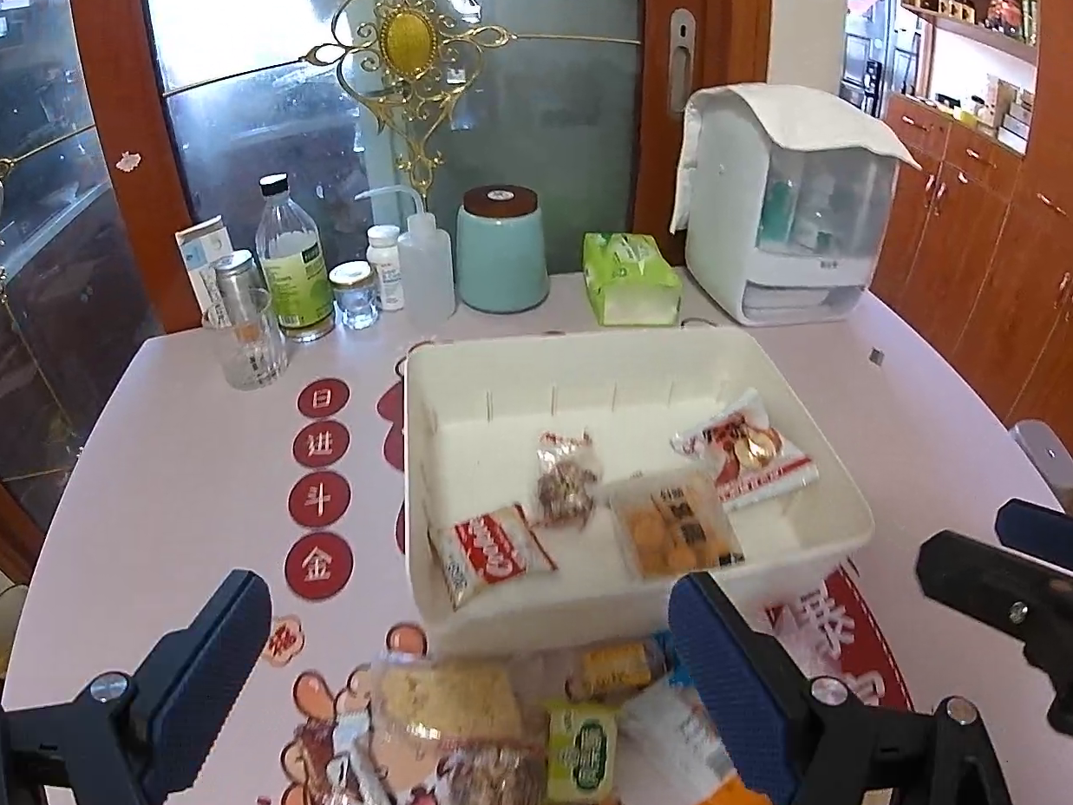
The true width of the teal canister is 0.10 m.
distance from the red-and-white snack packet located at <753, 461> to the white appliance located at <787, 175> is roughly 0.36 m
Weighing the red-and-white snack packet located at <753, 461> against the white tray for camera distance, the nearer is the red-and-white snack packet.
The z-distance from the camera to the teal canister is 0.60 m.
